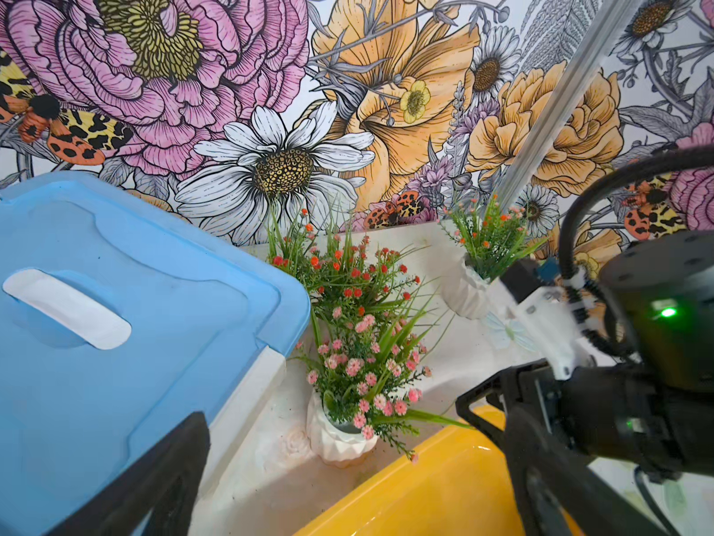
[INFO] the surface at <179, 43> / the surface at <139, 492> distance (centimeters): 44.2
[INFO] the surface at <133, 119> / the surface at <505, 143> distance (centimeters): 69.0
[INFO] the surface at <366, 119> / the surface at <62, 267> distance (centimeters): 43.3
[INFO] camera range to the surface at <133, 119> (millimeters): 385
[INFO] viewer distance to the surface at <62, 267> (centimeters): 26.0
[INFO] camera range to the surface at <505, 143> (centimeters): 66.9
